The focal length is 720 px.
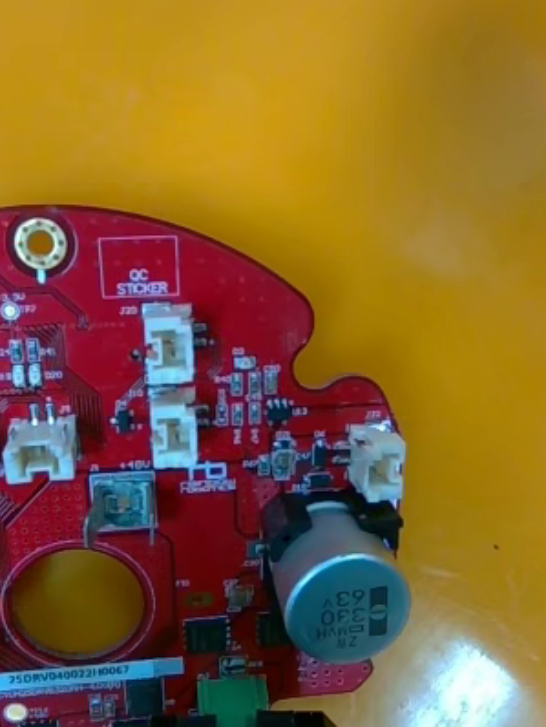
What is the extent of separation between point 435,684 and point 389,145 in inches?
3.35

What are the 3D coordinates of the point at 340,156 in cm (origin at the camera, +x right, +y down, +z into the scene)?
(1.0, -2.9, 10.4)

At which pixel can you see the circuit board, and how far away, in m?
(190, 327), 0.087 m

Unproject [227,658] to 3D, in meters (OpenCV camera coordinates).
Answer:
(-0.007, 0.042, 0.101)

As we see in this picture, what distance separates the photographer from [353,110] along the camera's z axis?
0.339 ft

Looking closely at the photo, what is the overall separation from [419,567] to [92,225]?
0.236ft

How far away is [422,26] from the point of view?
10.4 cm

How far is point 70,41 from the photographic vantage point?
0.096 m

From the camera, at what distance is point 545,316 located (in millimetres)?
112

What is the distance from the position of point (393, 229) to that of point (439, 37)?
27 mm

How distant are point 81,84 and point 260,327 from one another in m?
0.041

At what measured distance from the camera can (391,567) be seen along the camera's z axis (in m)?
0.090

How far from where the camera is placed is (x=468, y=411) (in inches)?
4.39

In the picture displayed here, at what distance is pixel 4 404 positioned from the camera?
0.087 m

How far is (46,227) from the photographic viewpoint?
8.3 centimetres
